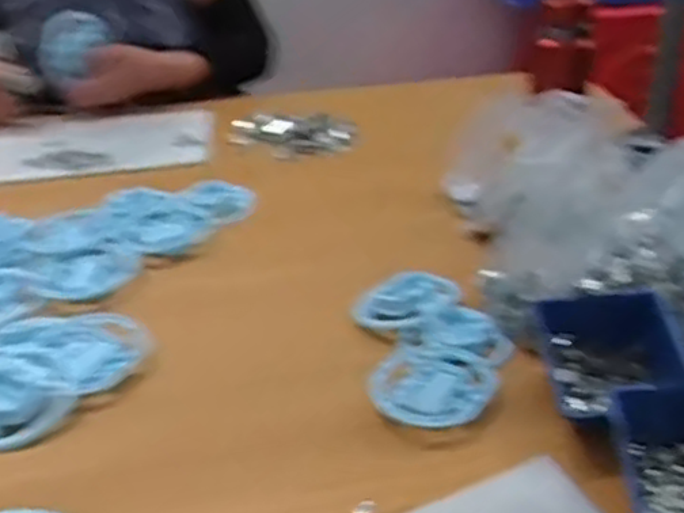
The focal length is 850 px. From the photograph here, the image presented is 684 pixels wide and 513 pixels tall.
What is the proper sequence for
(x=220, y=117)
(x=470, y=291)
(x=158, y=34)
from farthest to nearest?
(x=158, y=34) → (x=220, y=117) → (x=470, y=291)

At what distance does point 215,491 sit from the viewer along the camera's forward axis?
2.148 feet

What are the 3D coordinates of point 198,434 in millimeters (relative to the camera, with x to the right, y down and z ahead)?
(-115, 146, 705)

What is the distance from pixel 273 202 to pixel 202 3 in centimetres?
49.8

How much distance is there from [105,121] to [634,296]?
0.823m

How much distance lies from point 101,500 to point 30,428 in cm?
10.7

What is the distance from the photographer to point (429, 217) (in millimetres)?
969

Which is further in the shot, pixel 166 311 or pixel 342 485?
pixel 166 311

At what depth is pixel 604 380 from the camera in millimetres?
715

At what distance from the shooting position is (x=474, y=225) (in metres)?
0.929

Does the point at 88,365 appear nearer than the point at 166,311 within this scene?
Yes

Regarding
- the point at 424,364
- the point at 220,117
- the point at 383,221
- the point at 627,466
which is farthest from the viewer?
the point at 220,117

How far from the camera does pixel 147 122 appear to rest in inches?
49.19

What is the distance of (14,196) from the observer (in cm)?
106.4

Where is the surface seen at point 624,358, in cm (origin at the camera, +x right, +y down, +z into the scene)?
(24.6, 8.9, 71.6)

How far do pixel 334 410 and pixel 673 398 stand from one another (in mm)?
278

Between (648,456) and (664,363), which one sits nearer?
(648,456)

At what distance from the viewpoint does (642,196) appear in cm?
84.4

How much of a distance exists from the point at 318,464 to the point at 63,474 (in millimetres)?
202

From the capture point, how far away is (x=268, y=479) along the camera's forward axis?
0.659m

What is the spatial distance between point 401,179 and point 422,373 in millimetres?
335

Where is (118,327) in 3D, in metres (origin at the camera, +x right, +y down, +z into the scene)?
(-0.206, 0.068, 0.829)

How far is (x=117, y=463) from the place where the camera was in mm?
695
